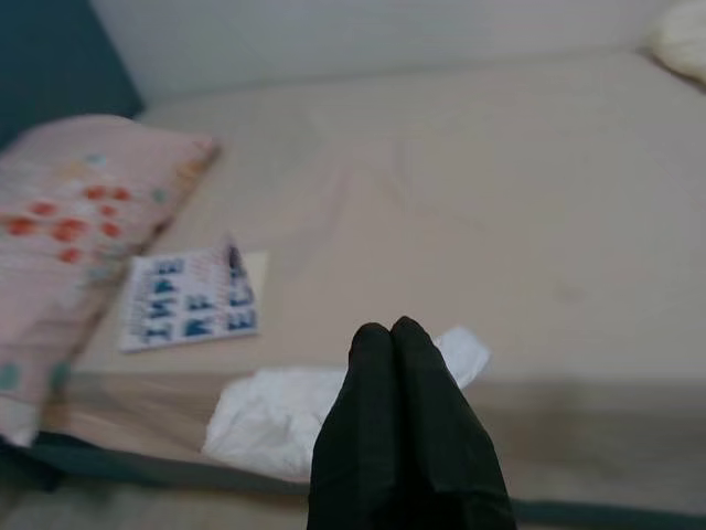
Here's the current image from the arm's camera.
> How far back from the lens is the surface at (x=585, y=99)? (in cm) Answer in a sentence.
It's 82.6 cm away.
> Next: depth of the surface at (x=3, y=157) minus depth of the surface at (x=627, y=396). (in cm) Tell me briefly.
by 32.8 cm
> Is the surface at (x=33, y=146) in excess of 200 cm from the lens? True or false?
false
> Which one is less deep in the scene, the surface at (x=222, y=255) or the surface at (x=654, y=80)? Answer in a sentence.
The nearer one is the surface at (x=222, y=255).
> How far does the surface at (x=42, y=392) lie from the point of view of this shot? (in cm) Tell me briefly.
Roughly 54.3 cm from the viewpoint.
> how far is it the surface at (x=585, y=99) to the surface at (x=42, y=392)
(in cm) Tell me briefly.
Looks like 97.3 cm.
